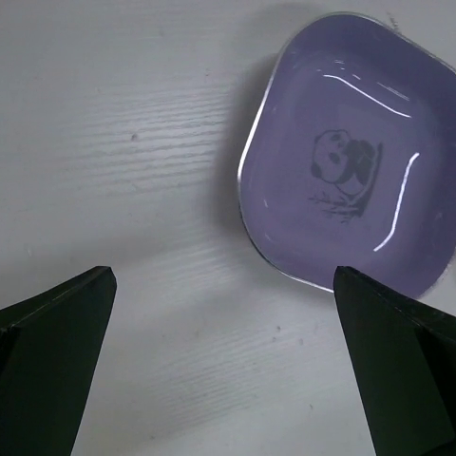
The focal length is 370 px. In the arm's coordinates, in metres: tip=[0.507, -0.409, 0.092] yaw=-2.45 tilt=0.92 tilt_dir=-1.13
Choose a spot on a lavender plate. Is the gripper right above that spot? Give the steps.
Lavender plate: pixel (363, 152)
Where the gripper would land: (193, 261)
Offset right in the picture ≈ 0.105 m
Offset up in the picture ≈ 0.065 m
Picture right, in the arm's axes = (cos(yaw), sin(yaw)) = (cos(-2.45), sin(-2.45)) = (-0.770, -0.638)
Picture up, in the arm's axes = (-sin(yaw), cos(yaw)) = (0.638, -0.770)
Move = offset right × picture right + offset up × picture up = 0.105 × (-0.770, -0.638) + 0.065 × (0.638, -0.770) = (-0.039, -0.117) m
Goal = tip + move = (0.507, -0.409) + (-0.039, -0.117) = (0.468, -0.526) m
Length of the move = √((-0.039)² + (-0.117)²) = 0.123 m
Lined up (within 0.02 m)? 0.123 ≥ 0.02, so no
